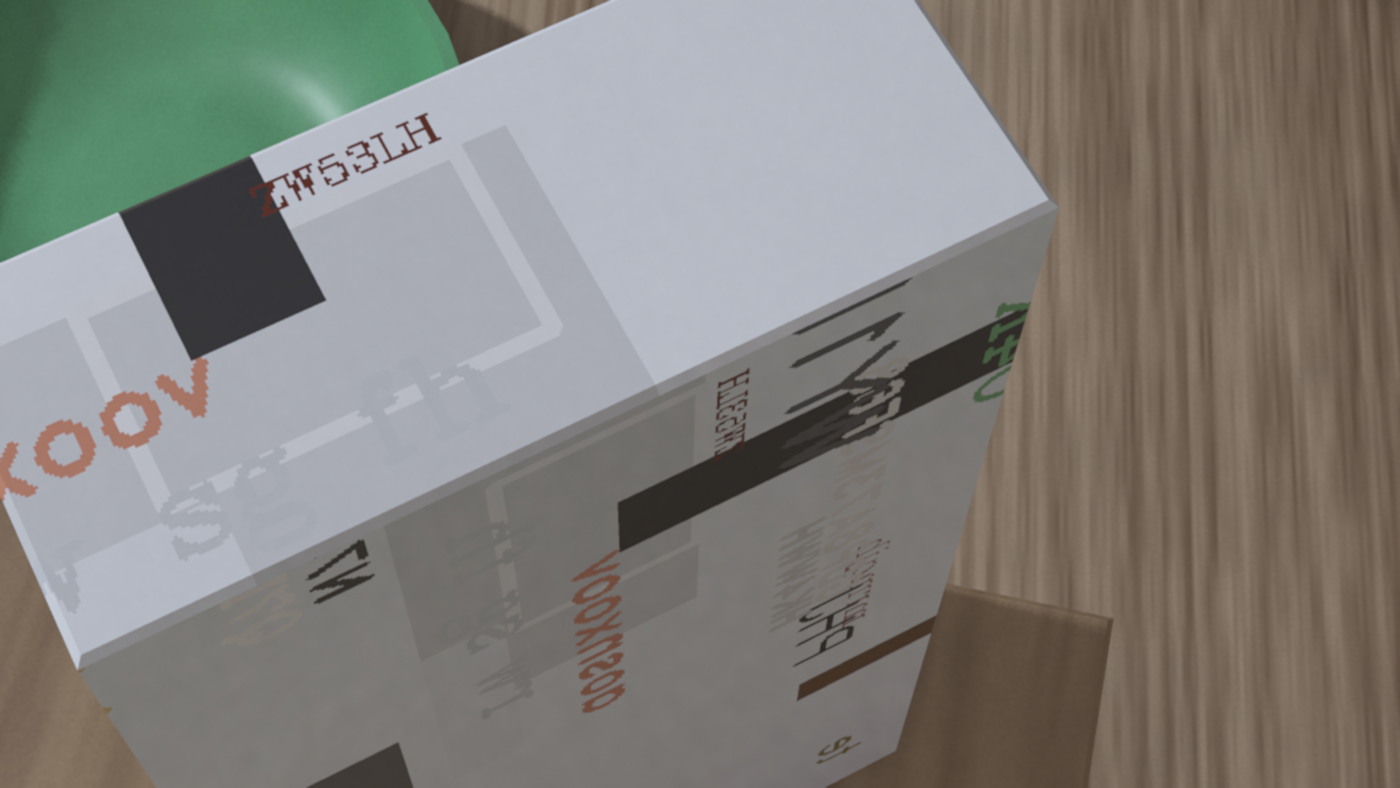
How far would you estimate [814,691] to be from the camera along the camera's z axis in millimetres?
323

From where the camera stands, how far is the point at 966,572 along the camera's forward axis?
48.1cm

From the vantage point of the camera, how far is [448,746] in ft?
0.88

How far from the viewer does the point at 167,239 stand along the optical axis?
21.8cm

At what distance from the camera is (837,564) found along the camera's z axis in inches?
11.05

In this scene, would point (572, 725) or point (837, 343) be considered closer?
point (837, 343)

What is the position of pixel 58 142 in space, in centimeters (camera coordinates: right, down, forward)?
(-13.7, -5.4, 51.6)

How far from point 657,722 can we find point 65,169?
265 mm

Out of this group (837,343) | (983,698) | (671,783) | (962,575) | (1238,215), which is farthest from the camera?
(1238,215)

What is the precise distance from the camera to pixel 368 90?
51.3cm

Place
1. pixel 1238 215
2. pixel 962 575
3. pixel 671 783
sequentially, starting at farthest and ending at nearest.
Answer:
pixel 1238 215, pixel 962 575, pixel 671 783

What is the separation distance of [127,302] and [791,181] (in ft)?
0.20

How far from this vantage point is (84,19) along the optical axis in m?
0.52

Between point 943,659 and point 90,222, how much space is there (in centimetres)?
22.2

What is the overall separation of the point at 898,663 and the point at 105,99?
0.26 m

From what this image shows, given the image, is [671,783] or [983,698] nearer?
[671,783]

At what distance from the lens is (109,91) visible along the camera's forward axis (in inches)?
20.53

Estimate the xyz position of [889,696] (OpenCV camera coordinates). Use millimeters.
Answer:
(27, 43, 345)

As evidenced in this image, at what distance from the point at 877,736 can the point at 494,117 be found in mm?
164

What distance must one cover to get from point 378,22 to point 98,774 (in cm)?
19.5

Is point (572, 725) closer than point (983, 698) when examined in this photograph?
Yes

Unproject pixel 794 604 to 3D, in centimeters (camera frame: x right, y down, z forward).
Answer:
(1.1, 2.5, 28.5)

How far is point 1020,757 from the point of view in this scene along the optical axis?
0.38 meters
